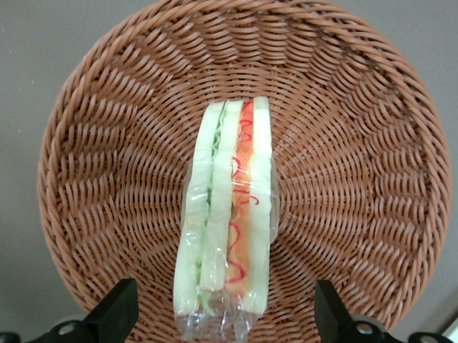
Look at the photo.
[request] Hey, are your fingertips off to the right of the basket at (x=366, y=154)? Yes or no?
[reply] no
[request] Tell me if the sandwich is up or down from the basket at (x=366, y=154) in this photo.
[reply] down
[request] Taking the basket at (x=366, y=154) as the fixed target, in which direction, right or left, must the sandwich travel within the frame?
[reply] right
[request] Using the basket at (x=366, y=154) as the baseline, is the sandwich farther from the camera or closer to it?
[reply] closer
